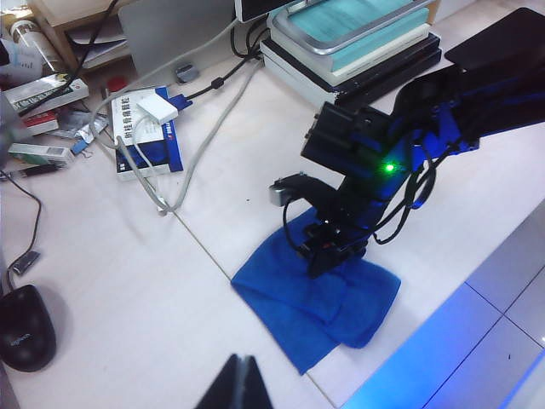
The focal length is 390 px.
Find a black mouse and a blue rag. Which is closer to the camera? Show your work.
Black mouse: at (27, 332), depth: about 44.4 cm
Blue rag: at (311, 315), depth: about 48.9 cm
Depths: 44.4 < 48.9
Answer: black mouse
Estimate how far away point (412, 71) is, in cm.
75.5
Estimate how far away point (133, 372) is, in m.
0.451
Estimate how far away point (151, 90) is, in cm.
69.2
